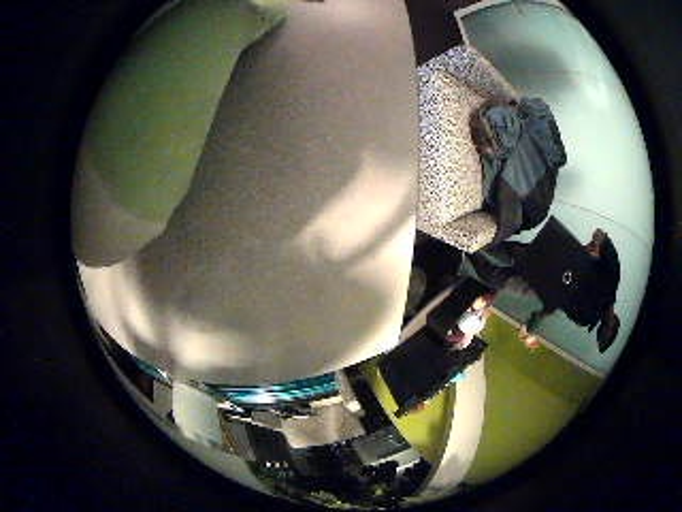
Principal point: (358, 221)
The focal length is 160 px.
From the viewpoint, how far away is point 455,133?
53.6 cm

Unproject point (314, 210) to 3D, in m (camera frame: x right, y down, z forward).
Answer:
(-0.025, -0.004, 0.082)

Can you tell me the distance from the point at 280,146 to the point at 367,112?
5.0 centimetres

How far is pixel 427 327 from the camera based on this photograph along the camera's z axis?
0.706 m

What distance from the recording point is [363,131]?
8.2cm

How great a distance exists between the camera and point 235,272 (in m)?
0.071

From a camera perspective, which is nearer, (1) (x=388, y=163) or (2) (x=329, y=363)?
(1) (x=388, y=163)

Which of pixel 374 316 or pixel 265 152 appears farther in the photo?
pixel 374 316

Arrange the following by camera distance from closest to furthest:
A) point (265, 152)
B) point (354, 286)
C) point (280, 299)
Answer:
point (265, 152)
point (280, 299)
point (354, 286)

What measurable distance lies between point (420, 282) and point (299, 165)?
1.481 metres

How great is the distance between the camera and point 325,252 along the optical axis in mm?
91

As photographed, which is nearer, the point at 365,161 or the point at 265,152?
the point at 265,152

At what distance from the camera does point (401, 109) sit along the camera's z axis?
87 millimetres

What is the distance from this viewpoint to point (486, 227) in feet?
1.877

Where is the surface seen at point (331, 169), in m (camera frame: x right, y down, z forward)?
(-0.016, -0.025, 0.080)

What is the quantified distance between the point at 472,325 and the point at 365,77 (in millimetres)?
876

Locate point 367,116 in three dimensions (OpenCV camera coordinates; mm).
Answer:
(3, -57, 80)

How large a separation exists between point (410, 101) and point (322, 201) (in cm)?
8.6

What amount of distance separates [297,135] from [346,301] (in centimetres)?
10.9

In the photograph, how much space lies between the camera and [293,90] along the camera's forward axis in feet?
0.200

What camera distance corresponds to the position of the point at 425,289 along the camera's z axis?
4.478ft

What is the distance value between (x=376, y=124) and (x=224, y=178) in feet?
0.275

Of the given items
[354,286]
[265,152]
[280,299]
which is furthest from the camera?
[354,286]
